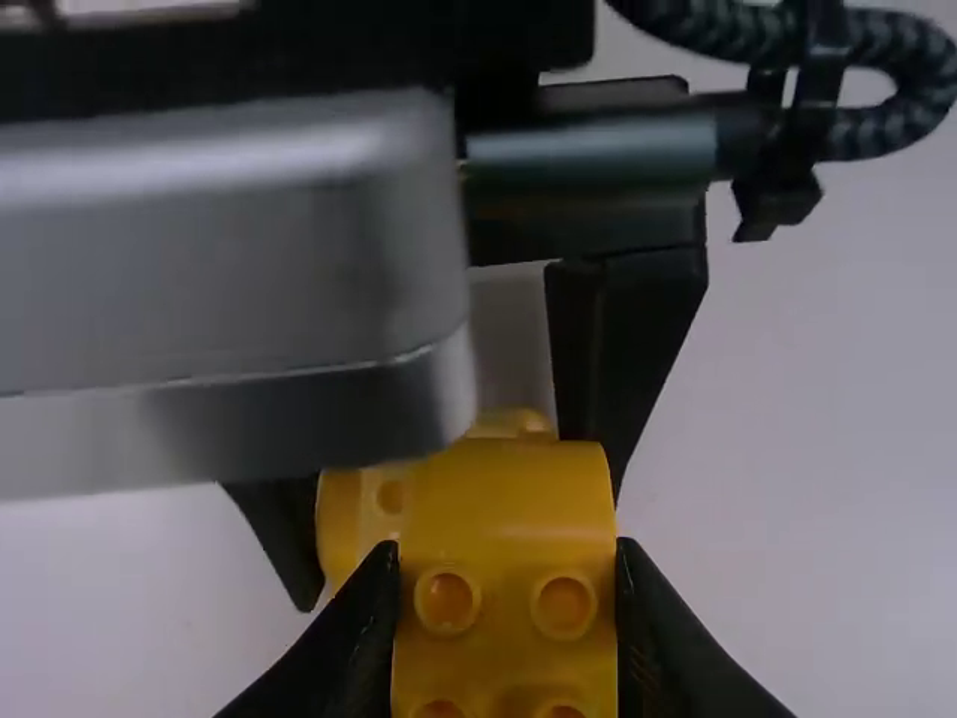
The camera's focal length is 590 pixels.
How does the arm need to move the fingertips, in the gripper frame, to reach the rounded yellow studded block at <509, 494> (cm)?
0.2 centimeters to the right, 1.5 centimeters up and 0.2 centimeters forward.
